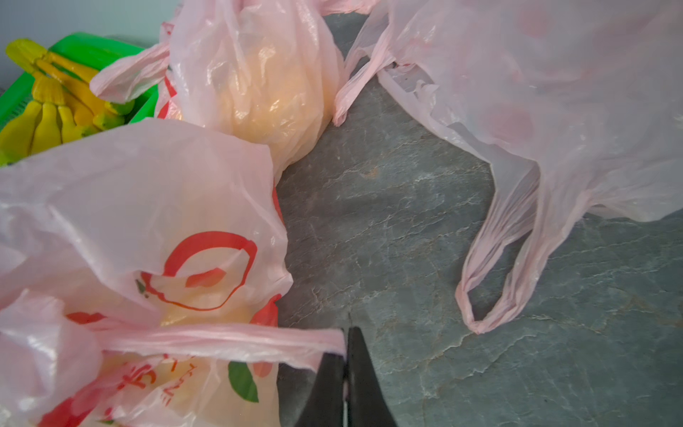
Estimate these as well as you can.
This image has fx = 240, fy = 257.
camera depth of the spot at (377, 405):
7 centimeters
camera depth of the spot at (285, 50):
20 centimeters
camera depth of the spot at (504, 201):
22 centimeters
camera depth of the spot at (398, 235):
24 centimeters
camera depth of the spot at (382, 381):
20 centimeters
